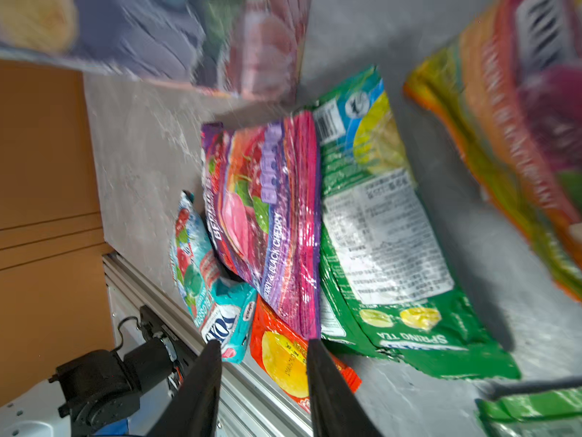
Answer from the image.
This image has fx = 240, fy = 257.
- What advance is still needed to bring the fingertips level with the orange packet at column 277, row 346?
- Approx. 9 cm.
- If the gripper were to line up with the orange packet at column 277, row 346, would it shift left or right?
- Right.
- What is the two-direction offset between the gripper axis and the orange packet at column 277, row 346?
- Right by 1 cm, down by 11 cm.
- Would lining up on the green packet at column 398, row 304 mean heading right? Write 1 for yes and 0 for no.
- 1
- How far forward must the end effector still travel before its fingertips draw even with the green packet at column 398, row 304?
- Approx. 3 cm.
